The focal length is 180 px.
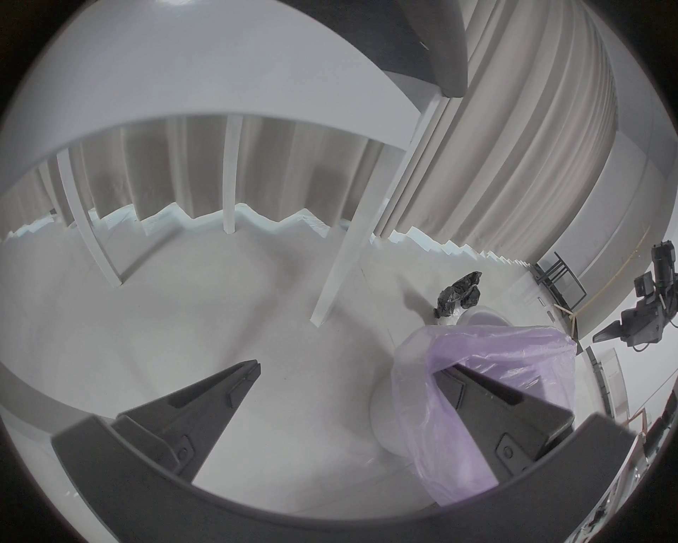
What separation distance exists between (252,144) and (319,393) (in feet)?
2.061

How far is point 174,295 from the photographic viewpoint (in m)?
0.309

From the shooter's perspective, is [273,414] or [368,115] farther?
[273,414]

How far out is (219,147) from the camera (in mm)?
340

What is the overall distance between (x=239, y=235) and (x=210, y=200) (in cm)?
13.5

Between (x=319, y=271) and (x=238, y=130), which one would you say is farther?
(x=319, y=271)

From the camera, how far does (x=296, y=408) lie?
10.36 inches

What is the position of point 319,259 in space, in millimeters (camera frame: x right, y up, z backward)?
(-56, 38, -535)

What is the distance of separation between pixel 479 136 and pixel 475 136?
28 millimetres

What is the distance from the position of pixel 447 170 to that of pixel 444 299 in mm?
483

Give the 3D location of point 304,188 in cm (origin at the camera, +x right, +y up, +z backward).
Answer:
(-11.1, 27.6, -56.3)

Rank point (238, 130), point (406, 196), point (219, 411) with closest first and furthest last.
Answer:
1. point (219, 411)
2. point (238, 130)
3. point (406, 196)

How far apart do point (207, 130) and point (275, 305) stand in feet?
1.439

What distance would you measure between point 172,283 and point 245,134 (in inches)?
17.22

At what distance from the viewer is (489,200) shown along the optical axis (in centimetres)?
72.0

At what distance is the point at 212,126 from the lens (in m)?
0.291

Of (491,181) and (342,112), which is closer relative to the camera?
(342,112)

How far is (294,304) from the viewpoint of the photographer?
15.94 inches

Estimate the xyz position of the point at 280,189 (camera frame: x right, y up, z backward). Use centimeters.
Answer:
(-16.1, 23.3, -47.6)

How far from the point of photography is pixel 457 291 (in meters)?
0.455

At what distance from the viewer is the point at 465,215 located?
738mm

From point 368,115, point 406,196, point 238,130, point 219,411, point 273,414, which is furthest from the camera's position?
point 406,196

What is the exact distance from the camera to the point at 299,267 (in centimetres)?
48.8
